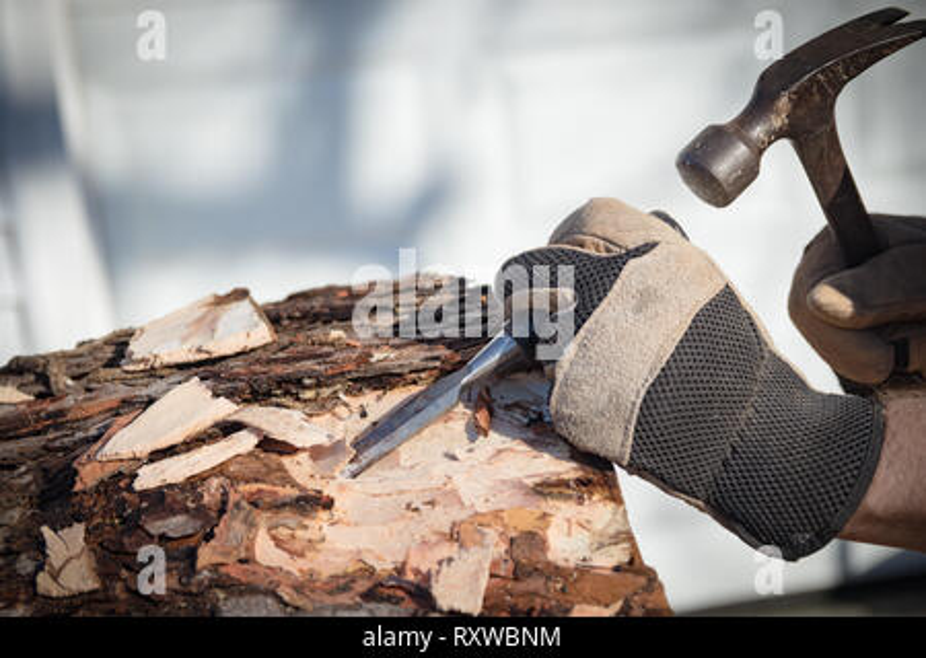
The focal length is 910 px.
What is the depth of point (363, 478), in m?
0.37
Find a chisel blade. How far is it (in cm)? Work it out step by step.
Position in the image: (429, 406)
Opposite edges: (342, 469), (515, 342)
Span in pixels = √((515 − 342)² + (469 − 342)²) = 215 px
Real span ≈ 9.0 cm
Depth = focal length × real span / span in pixels = 910 × 9.0 / 215 = 38.1 cm
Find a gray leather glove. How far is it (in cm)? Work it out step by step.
Position in the image: (694, 381)
Opposite edges: (550, 245), (842, 525)
Span in pixels = √((842 − 550)² + (525 − 245)²) = 405 px
Real span ≈ 15.9 cm
Depth = focal length × real span / span in pixels = 910 × 15.9 / 405 = 35.7 cm
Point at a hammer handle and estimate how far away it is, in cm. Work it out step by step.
Position in the image: (838, 194)
Opposite edges: (813, 134), (865, 260)
Span in pixels = √((865 − 813)² + (260 − 134)²) = 136 px
Real span ≈ 6.7 cm
Depth = focal length × real span / span in pixels = 910 × 6.7 / 136 = 44.8 cm
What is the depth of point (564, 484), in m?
0.35
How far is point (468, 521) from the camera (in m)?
0.34
